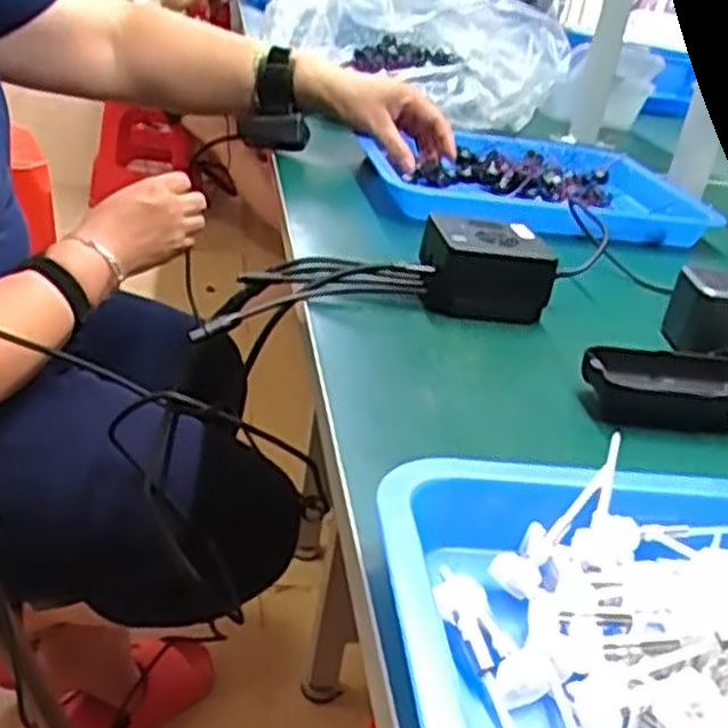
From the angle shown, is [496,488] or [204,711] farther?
[204,711]

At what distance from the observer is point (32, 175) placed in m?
1.90

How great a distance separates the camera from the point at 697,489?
38.0cm

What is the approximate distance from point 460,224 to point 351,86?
0.32m

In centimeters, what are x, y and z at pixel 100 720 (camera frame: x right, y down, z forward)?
(-33.7, 45.6, 112.8)

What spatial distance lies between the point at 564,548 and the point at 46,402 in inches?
23.75

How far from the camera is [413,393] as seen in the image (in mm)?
491

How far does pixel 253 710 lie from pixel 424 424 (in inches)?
35.54

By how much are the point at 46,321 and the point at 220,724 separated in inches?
27.19

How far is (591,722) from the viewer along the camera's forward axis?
0.27m

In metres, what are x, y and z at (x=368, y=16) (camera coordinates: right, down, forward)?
(0.007, -0.492, 1.255)

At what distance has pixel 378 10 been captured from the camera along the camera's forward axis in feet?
3.96

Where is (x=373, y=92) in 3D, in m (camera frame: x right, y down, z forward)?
(0.009, -0.263, 0.857)

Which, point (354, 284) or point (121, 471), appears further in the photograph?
point (121, 471)

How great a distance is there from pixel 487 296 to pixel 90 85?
23.62 inches

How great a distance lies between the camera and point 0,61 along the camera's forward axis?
0.87m

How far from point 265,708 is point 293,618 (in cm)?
20.3

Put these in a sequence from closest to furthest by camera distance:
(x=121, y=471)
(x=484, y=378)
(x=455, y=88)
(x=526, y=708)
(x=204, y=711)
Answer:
(x=526, y=708) < (x=484, y=378) < (x=121, y=471) < (x=455, y=88) < (x=204, y=711)

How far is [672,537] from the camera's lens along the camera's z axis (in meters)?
0.36

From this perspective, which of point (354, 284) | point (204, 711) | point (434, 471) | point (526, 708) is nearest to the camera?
point (526, 708)

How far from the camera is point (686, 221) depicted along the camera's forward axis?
818 mm

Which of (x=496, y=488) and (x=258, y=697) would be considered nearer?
(x=496, y=488)

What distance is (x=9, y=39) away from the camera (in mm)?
876
